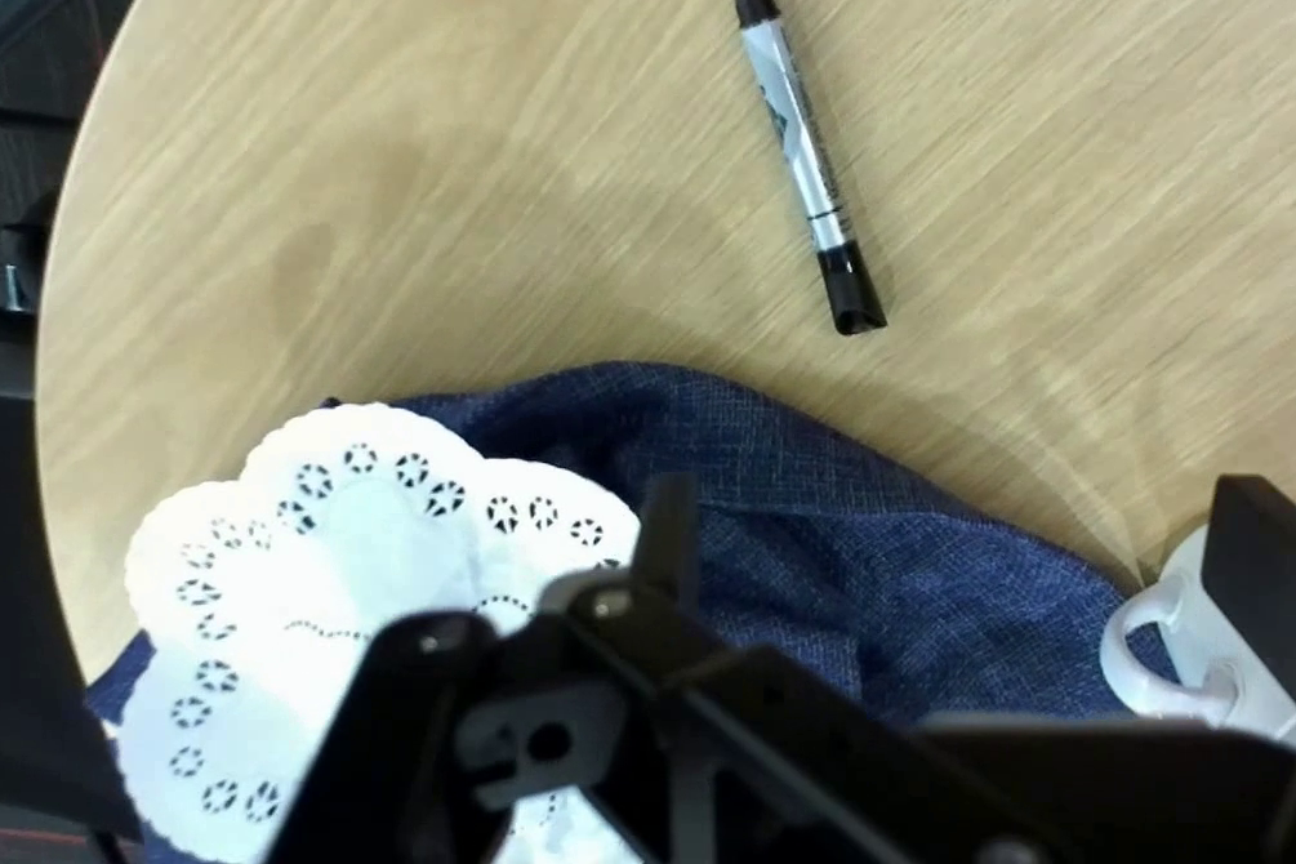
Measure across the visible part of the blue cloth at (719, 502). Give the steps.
Physical size ≈ 29.7 cm
Edge pixels: (502, 389), (1122, 712)
Size in the image = √((1122 − 502)² + (712 − 389)²) = 699 px
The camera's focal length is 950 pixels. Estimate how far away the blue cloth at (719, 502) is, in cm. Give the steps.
Depth = focal length × physical size / size in the image = 950 × 29.7 / 699 = 40.4 cm
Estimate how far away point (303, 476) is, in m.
0.33
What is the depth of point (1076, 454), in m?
0.40
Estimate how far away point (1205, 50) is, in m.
0.35
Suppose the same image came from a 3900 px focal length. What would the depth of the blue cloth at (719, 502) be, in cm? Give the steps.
Depth = focal length × physical size / size in the image = 3900 × 29.7 / 699 = 165.7 cm
